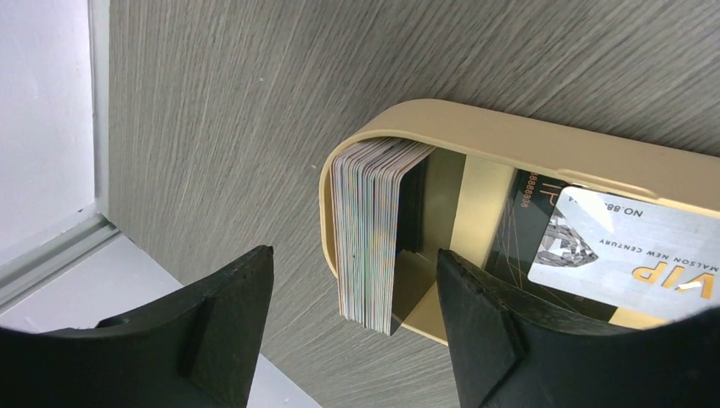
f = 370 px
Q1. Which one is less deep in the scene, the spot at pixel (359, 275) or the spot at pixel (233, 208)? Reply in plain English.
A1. Going with the spot at pixel (359, 275).

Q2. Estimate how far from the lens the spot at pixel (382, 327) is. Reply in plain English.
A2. Close to 160 mm.

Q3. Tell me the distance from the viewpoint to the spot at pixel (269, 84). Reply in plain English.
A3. Its depth is about 191 mm.

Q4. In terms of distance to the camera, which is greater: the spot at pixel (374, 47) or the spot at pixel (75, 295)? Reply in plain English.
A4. The spot at pixel (75, 295) is deeper.

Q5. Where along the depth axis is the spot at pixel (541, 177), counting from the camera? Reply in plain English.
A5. It's 145 mm away.

